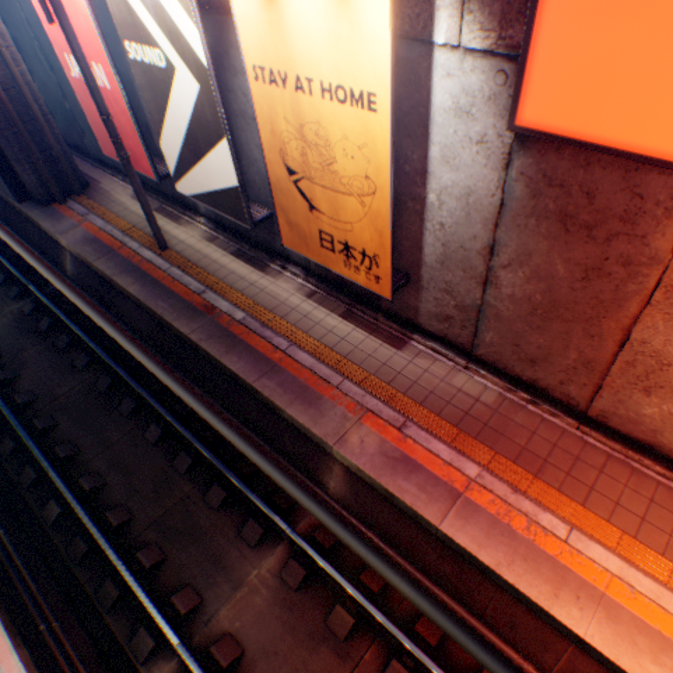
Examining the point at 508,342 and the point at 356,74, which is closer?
the point at 356,74

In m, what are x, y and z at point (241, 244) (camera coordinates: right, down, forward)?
(-2.29, -2.26, 11.13)

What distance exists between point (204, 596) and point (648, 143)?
8.13m

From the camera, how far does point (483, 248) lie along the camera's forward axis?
6.27 metres

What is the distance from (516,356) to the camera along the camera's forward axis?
7.03m

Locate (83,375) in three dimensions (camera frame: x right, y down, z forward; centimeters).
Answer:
(-567, 89, 1039)

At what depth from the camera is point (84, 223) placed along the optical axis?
12.7 metres

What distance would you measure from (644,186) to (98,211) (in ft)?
43.3

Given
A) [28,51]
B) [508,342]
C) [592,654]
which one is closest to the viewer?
[592,654]

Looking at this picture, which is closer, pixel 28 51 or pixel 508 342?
pixel 508 342

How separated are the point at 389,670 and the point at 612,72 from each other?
7394mm

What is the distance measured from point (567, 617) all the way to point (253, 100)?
26.8 ft

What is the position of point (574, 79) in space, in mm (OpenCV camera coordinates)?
(2295, -2472, 4216)

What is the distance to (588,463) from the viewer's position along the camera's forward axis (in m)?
6.47

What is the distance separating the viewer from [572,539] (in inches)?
227

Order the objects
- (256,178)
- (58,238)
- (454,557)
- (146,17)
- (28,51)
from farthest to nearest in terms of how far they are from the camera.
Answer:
(28,51), (58,238), (256,178), (146,17), (454,557)

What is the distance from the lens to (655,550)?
18.3ft

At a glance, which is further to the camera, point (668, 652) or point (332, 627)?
point (332, 627)

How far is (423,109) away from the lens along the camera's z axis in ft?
18.7

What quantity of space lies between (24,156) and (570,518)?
50.1ft

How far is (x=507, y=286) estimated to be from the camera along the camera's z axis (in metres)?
6.37

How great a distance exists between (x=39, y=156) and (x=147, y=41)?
6641 millimetres

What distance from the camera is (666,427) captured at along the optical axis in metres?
5.86
